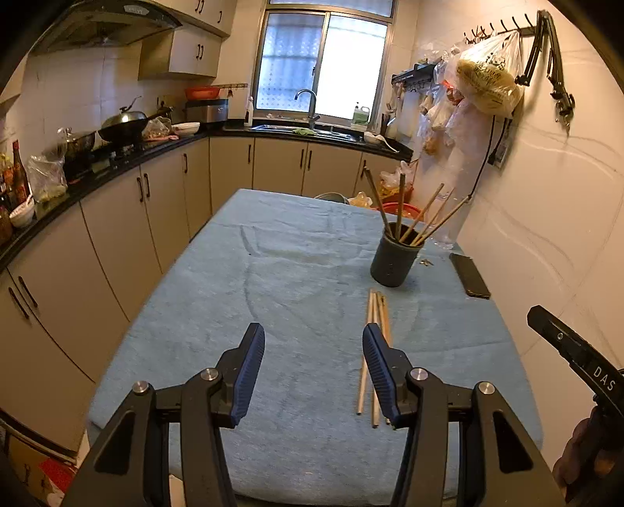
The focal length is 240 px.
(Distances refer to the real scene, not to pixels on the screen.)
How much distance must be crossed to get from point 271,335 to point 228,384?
0.256 m

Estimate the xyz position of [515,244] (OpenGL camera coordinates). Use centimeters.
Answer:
(58.9, 6.7, -50.3)

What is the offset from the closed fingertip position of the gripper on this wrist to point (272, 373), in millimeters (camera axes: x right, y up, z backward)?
(-49, -97, -144)

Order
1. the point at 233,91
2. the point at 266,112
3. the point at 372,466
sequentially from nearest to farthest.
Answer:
the point at 372,466 → the point at 233,91 → the point at 266,112

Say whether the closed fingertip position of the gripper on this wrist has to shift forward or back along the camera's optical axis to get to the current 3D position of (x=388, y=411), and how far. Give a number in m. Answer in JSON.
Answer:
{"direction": "back", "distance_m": 0.060}

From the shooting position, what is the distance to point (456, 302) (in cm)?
43.8

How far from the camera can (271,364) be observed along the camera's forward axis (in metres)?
0.286

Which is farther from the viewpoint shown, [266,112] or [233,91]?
[266,112]

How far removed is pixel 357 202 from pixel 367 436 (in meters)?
0.947

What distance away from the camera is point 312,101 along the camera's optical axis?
169.4cm

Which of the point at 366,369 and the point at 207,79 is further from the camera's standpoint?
the point at 207,79

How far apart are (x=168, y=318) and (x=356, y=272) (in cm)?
34.5

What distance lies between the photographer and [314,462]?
7.51 inches

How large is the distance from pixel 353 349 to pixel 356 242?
290mm

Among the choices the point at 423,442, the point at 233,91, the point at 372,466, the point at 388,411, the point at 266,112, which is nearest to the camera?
the point at 423,442

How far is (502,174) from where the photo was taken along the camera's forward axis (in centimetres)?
55.1

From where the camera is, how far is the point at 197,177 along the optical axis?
4.696 feet

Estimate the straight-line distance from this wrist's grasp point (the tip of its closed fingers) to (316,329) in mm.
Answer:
219

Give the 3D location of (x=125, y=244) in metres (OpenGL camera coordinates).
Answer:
(-0.868, 0.108, -0.865)

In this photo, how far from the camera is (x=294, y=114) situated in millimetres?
1852

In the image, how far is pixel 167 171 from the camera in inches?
42.33

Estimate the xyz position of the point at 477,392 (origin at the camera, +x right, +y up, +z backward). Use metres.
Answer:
(0.059, -0.044, -0.061)

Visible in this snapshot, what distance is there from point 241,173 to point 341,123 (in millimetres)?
1011

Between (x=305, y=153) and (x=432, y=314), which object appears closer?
(x=432, y=314)

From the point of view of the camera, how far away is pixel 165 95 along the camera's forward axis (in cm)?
128.2

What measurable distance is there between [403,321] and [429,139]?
3.579ft

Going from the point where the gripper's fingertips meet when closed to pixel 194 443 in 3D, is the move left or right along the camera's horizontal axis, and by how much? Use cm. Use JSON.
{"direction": "left", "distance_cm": 3.1}
